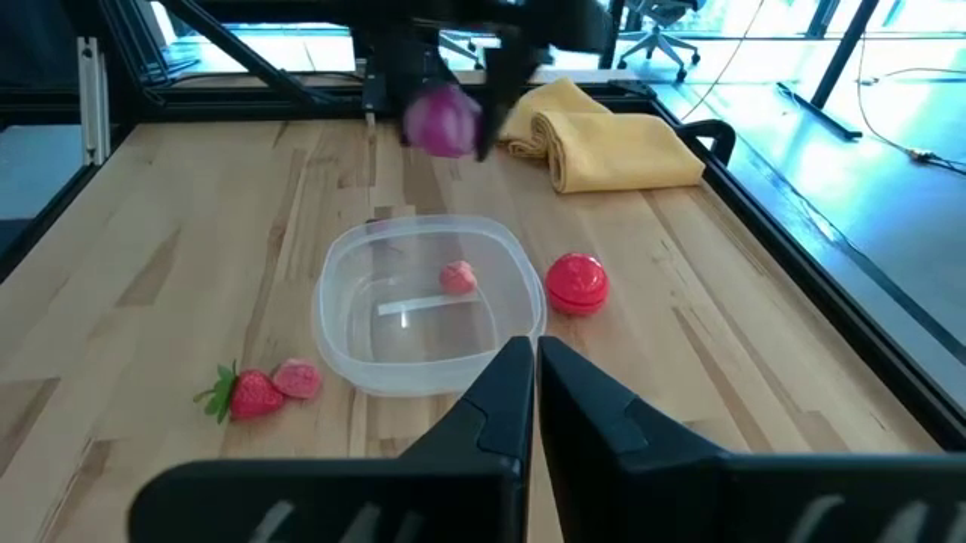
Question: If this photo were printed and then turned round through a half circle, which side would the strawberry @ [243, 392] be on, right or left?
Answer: Right.

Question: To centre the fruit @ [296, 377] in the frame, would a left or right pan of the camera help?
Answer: Left.

